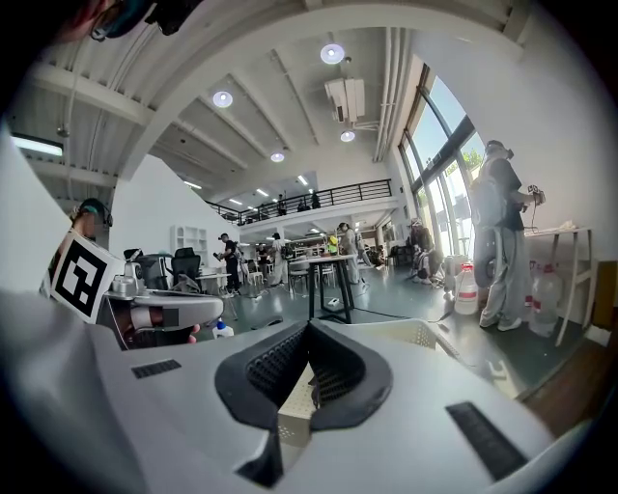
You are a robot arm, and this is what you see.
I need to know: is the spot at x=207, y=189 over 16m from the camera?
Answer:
No
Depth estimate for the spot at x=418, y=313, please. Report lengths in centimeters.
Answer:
135.5cm or so.
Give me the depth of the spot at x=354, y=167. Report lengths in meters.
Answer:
The spot at x=354, y=167 sits about 5.696m away.
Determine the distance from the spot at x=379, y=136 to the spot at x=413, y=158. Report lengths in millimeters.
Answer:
Just about 1440mm.
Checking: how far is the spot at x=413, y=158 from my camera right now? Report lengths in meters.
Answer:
About 3.527m from the camera.
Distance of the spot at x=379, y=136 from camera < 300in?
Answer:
Yes
